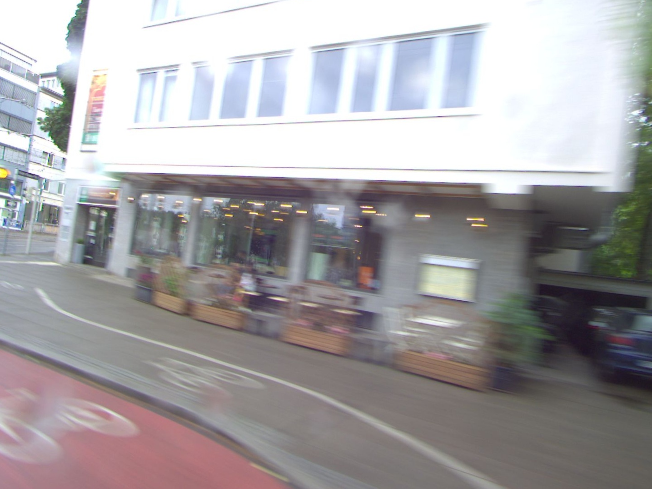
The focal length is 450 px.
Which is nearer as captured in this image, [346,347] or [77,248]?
[346,347]

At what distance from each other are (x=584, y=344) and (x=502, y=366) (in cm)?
779

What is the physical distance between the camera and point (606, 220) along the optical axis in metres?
10.0

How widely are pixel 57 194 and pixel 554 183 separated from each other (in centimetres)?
5498

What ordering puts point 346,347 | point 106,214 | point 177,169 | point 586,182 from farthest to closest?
point 106,214, point 177,169, point 586,182, point 346,347

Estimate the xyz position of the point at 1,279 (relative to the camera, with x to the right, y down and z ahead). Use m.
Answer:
(-8.42, 0.87, 11.24)

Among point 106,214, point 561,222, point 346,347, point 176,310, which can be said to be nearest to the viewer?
point 346,347

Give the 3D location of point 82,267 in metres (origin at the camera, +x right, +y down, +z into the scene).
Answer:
(-8.82, 0.82, 15.80)

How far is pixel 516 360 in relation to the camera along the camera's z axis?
6656 mm

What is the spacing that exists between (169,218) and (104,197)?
5.36 meters

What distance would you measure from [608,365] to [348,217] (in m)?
6.38

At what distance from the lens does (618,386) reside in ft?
29.9

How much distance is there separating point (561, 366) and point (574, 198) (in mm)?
3941

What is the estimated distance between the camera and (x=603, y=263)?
22.8 m

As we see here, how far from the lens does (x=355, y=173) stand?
33.3ft

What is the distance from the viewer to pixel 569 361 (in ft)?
38.5

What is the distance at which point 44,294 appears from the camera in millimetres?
9803

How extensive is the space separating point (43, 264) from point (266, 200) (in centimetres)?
946

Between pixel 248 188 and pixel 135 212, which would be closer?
pixel 248 188

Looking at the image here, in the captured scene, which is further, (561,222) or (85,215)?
(85,215)

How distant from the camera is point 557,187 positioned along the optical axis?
27.4 ft

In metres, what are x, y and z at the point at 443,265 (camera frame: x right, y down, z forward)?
(2.64, 0.46, 10.26)

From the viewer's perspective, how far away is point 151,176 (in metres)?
13.3
